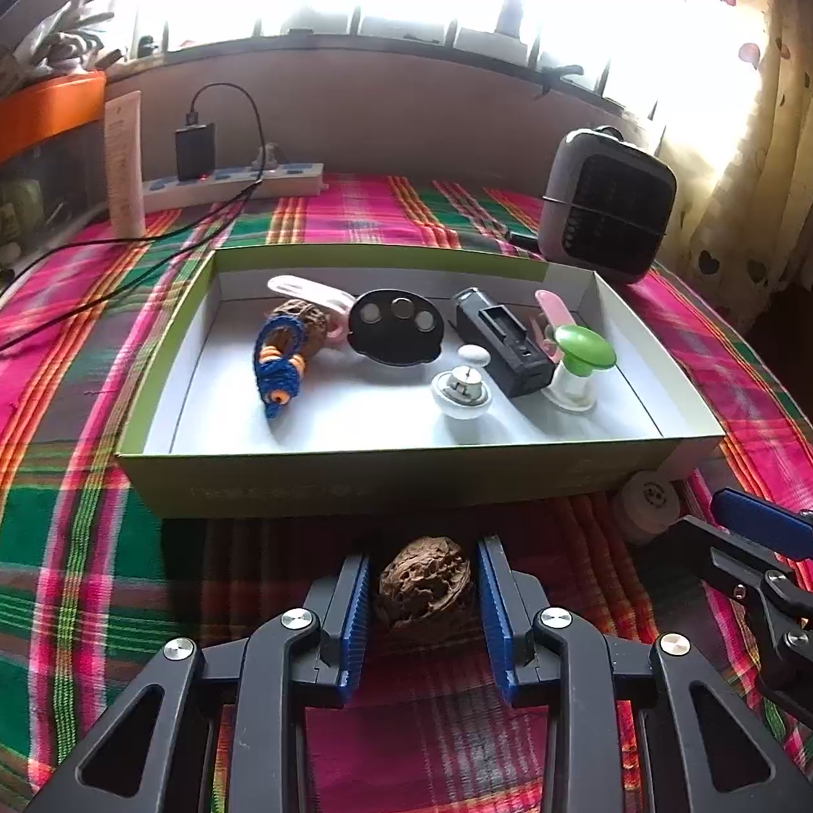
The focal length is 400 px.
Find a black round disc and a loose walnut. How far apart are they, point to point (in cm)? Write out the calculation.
Black round disc: at (398, 327), depth: about 18.3 cm
Loose walnut: at (424, 589), depth: about 9.7 cm
Offset across the image: about 9.2 cm
Depth offset = 18.3 - 9.7 = 8.6 cm
Straight-line distance = sqrt(offset across the image^2 + depth offset^2) = sqrt(9.2^2 + 8.6^2) = 12.6 cm
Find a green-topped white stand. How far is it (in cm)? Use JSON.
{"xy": [580, 362], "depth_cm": 17.0}
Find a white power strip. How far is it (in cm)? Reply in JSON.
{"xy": [229, 185], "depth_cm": 32.5}
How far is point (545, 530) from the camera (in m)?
0.145
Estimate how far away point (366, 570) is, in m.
0.100
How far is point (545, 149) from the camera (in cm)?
50.4
